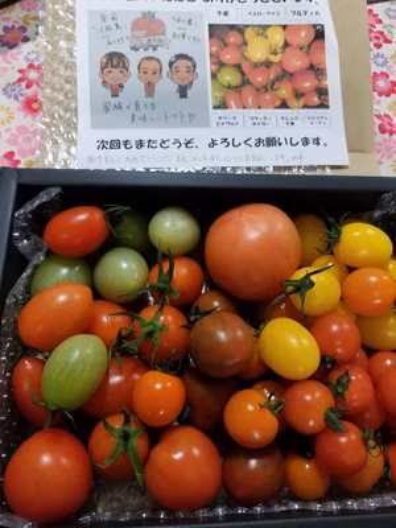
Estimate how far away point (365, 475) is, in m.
0.197
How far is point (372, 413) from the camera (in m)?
0.207
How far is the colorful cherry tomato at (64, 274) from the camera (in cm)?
28.1
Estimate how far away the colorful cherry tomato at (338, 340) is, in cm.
26.3
